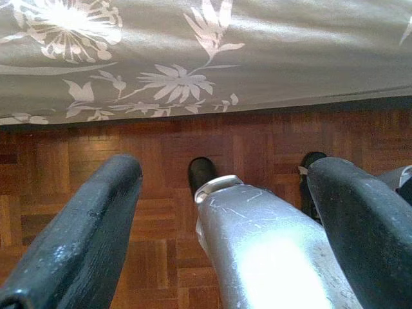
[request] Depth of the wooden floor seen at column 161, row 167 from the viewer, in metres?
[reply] 0.663 m
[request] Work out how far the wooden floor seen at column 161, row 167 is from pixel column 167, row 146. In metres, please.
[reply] 0.055 m
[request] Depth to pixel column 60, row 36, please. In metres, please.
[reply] 0.234 m
